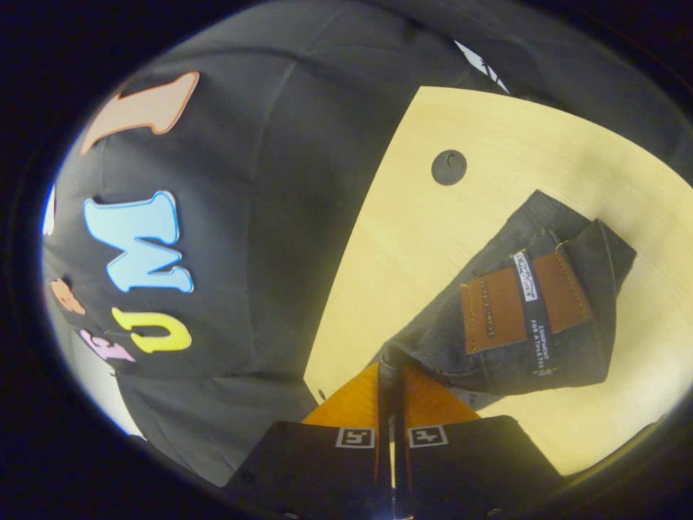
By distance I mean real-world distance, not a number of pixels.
The spot at (376, 397) lies at a distance from the spot at (323, 229) of about 21 inches.
The additional distance from the camera to the spot at (323, 229), beyond the spot at (380, 271), is 7 inches.
The scene depth at the spot at (534, 196) is 7 inches.
